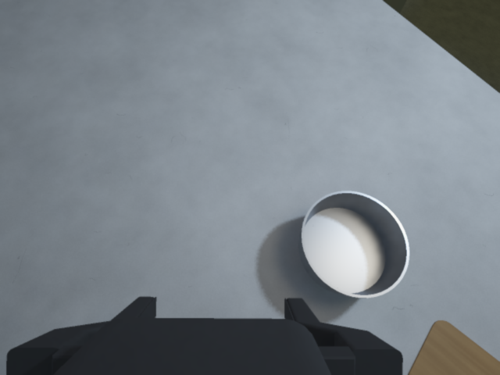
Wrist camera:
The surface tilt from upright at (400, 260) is 5°.
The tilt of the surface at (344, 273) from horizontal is 0°.
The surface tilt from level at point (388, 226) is 83°.
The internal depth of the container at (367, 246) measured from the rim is 0.022 meters.
